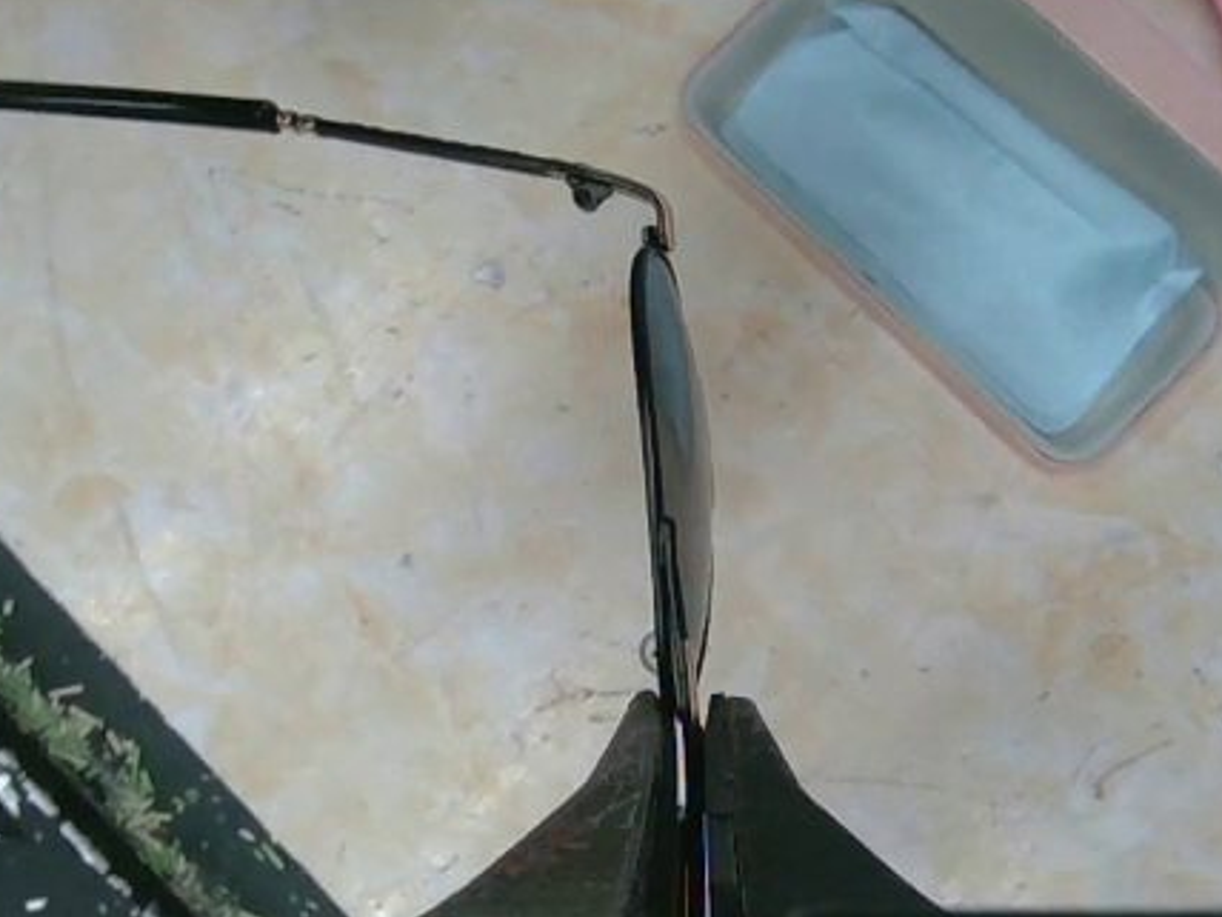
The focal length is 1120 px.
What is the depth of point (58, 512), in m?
0.34
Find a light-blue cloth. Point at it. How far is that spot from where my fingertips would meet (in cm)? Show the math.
Where the fingertips would meet: at (705, 715), depth ≈ 14.9 cm
Light-blue cloth: at (997, 241), depth ≈ 31.9 cm
Forward = object depth - fingertip depth = 31.9 - 14.9 = 17.0 cm
Right of the fingertips ≈ 7.9 cm
Down from the fingertips ≈ -11.2 cm
Total distance = √(forward² + right² + down²) = √(17.0² + 7.9² + (-11.2)²) = 21.8 cm
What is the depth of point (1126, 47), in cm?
24.5
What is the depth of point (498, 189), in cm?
34.1
